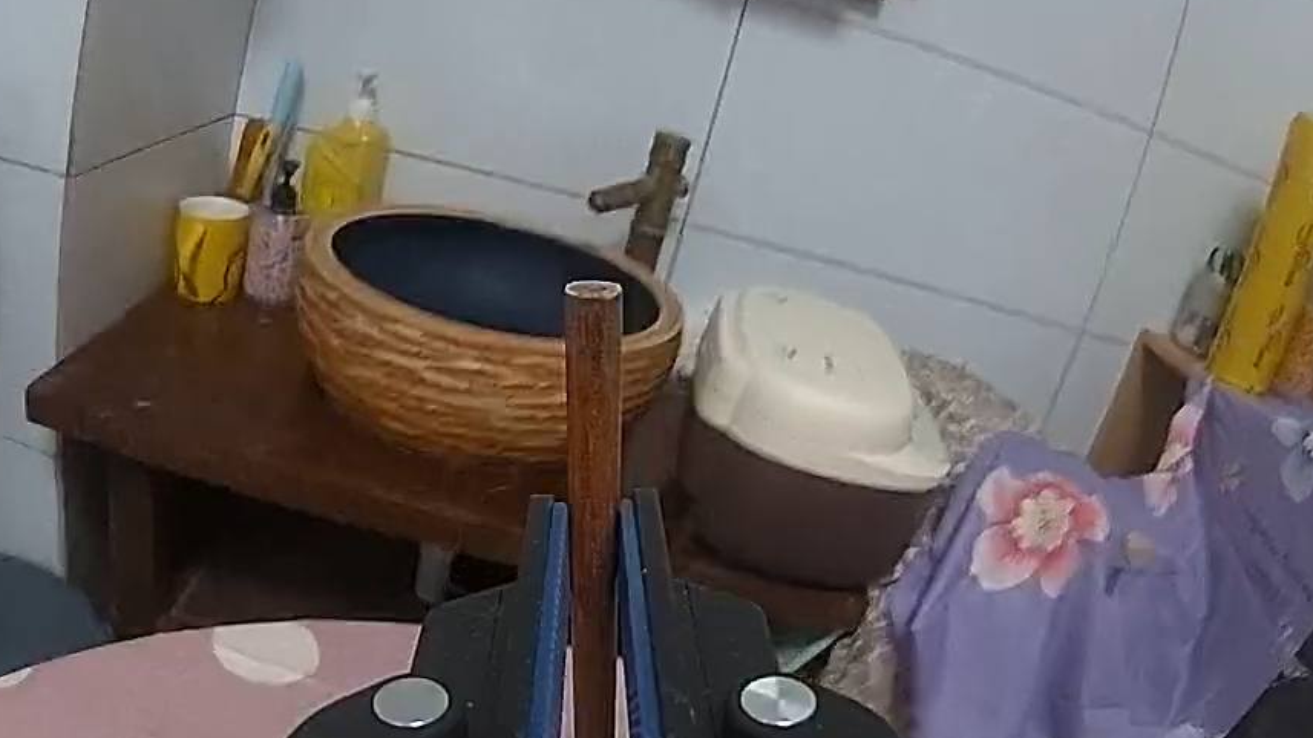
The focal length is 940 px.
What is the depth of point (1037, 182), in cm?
114.3
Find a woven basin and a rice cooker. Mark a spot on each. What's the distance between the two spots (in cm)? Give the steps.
Woven basin: at (382, 328), depth ~ 76.7 cm
Rice cooker: at (808, 460), depth ~ 71.3 cm
Gap in the image plane ~ 35.7 cm
Depth gap = 76.7 - 71.3 = 5.4 cm
Straight-line distance = sqrt(gap in the image plane**2 + depth gap**2) = sqrt(35.7**2 + 5.4**2) = 36.1 cm
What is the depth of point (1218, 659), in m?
0.81
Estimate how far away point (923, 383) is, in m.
1.05
